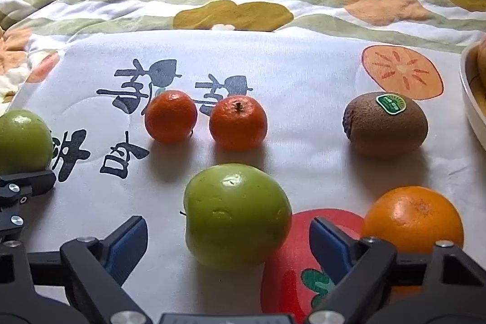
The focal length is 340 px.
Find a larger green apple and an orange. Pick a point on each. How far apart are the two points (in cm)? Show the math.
Larger green apple: at (238, 212), depth ≈ 13.2 cm
Orange: at (412, 218), depth ≈ 14.4 cm
Gap across the image ≈ 8.6 cm
Depth gap = 14.4 − 13.2 = 1.2 cm
Straight-line distance = √(gap across the image² + depth gap²) = √(8.6² + 1.2²) = 8.7 cm
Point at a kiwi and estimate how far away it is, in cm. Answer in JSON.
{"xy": [381, 126], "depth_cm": 19.7}
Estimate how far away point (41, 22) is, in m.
0.78
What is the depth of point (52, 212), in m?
0.20
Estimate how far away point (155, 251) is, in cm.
18.6
